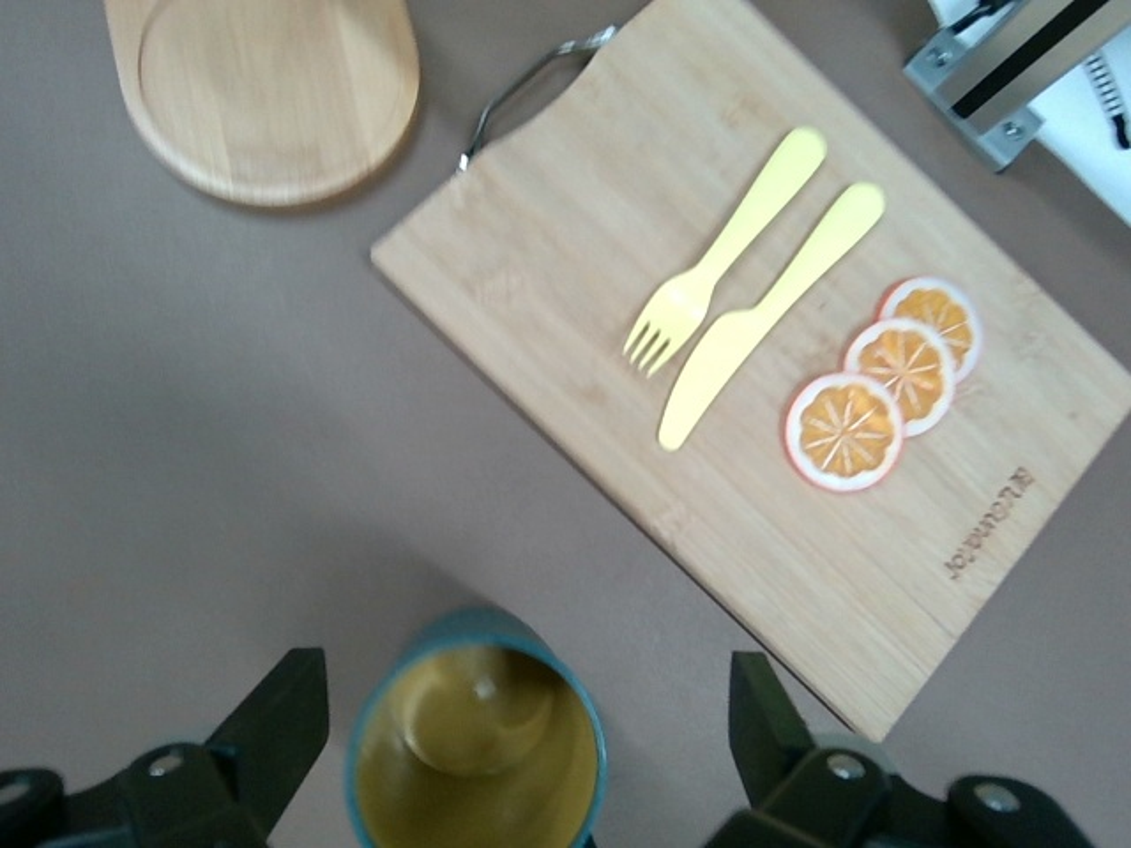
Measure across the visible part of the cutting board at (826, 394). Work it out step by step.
Real span ≈ 31.9 cm
Opposite edges: (539, 115), (1008, 571)
Span in pixels = √((1008 - 539)² + (571 - 115)²) = 654 px
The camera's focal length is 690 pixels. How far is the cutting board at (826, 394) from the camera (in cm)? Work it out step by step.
Distance from the camera = focal length · real span / span in pixels = 690 · 31.9 / 654 = 33.7 cm
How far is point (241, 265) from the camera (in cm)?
31.8
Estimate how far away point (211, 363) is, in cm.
31.1
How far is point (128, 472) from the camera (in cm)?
30.0
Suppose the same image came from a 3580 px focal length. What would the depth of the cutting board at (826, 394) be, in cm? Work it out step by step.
Distance from the camera = focal length · real span / span in pixels = 3580 · 31.9 / 654 = 174.6 cm
